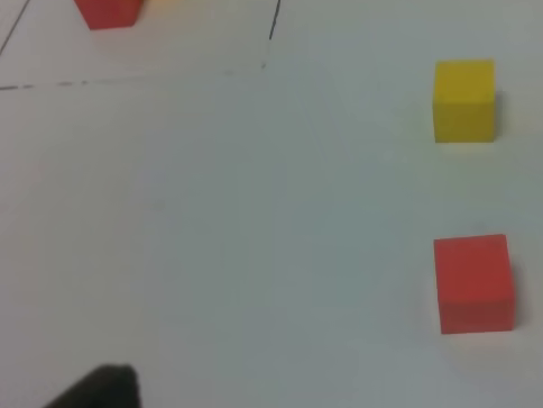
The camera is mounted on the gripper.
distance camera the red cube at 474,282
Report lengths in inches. About 14.4 inches
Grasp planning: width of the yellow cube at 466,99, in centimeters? About 4.0 centimeters
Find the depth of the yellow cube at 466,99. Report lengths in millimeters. About 446 millimeters
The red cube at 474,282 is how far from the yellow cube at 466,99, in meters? About 0.137 meters
